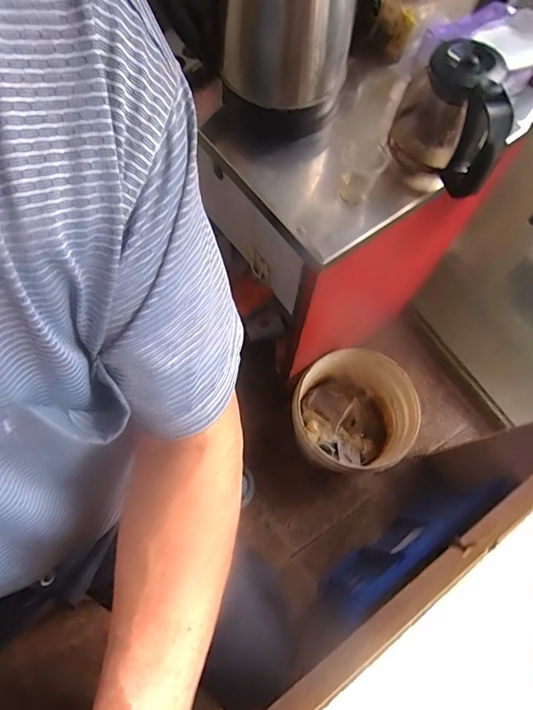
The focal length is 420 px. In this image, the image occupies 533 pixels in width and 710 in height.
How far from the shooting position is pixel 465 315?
1.338 meters

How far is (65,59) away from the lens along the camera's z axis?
0.536ft

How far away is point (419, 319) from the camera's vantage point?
3.889 ft

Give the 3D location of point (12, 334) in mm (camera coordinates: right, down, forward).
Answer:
(-120, -10, 198)

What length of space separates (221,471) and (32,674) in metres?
0.953

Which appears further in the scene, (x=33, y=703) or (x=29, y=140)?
(x=33, y=703)

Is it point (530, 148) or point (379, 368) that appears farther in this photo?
point (379, 368)

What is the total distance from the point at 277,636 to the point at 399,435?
1.758ft

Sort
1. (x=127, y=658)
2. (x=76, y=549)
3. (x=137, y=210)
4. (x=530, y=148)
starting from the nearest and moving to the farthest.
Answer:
(x=137, y=210) < (x=127, y=658) < (x=76, y=549) < (x=530, y=148)

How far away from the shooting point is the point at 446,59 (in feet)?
1.437

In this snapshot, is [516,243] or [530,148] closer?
[530,148]

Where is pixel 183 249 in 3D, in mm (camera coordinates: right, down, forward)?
(-45, -57, 226)

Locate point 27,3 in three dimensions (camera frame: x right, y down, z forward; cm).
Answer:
(-8.8, -13.0, 15.4)

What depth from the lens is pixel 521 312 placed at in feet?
3.987

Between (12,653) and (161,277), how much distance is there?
42.14 inches

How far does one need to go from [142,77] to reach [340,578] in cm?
98.8

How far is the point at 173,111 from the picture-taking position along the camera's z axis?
7.75 inches

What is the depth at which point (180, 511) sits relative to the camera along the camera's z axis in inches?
10.82

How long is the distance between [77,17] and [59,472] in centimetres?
27.0

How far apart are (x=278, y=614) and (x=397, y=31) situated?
0.827 metres

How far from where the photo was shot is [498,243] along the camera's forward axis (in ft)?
3.343

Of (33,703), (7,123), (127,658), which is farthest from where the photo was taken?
(33,703)

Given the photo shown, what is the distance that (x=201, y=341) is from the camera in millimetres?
263
